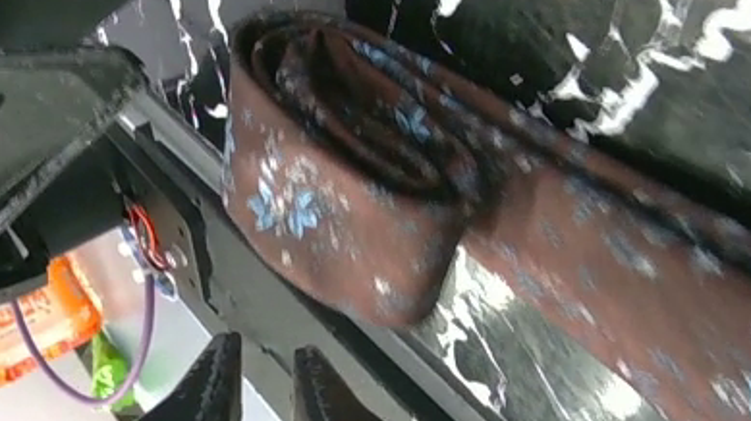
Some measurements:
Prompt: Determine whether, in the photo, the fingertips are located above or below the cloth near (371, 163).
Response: below

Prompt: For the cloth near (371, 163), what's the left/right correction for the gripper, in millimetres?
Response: right 24

